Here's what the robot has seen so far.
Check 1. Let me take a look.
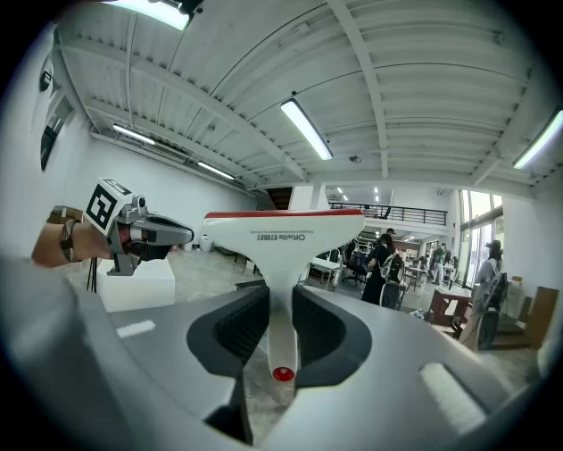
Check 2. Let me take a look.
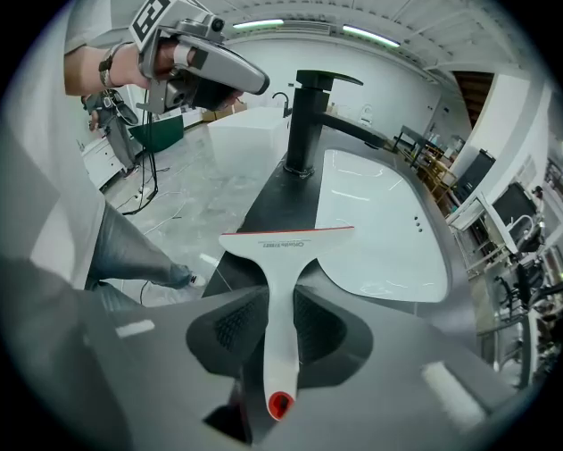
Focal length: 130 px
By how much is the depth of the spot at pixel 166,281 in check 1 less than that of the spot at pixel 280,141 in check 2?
0.39 m.

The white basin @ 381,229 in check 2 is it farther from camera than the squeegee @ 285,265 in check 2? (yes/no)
Yes.

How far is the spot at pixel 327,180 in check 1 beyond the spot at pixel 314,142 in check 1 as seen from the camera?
Around 1.37 m.

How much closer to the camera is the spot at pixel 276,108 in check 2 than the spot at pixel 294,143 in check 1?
0.52 m.

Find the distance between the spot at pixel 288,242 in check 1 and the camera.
Around 0.11 m.

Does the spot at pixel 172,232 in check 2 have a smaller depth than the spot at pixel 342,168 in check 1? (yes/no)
Yes.

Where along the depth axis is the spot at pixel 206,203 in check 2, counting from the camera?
Around 1.20 m.

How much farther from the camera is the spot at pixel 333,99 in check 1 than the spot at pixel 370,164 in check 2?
0.84 m.

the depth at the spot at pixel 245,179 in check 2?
Around 1.45 m.

